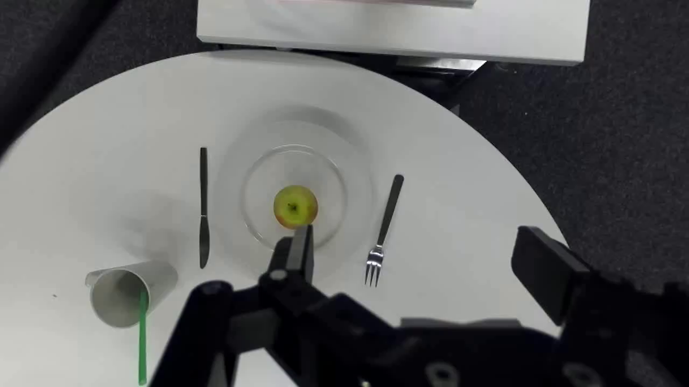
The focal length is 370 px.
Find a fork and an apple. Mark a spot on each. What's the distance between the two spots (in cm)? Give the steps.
Fork: pixel (377, 254), depth ≈ 60.8 cm
Apple: pixel (295, 203), depth ≈ 53.9 cm
Difference in the image plane ≈ 15.4 cm
Depth difference = 60.8 − 53.9 = 6.9 cm
Distance = √(difference in the image plane² + depth difference²) = √(15.4² + 6.9²) = 16.9 cm
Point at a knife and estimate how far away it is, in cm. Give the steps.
Location: (204, 234)
Edge pixels: (204, 147), (204, 266)
Apparent size = 266 − 147 = 119 px
Real size ≈ 20.1 cm
Distance = focal length × real size ÷ apparent size = 370 × 20.1 ÷ 119 = 62.5 cm
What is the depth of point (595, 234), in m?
1.294
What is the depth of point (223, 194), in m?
0.595
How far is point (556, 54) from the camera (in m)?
0.559
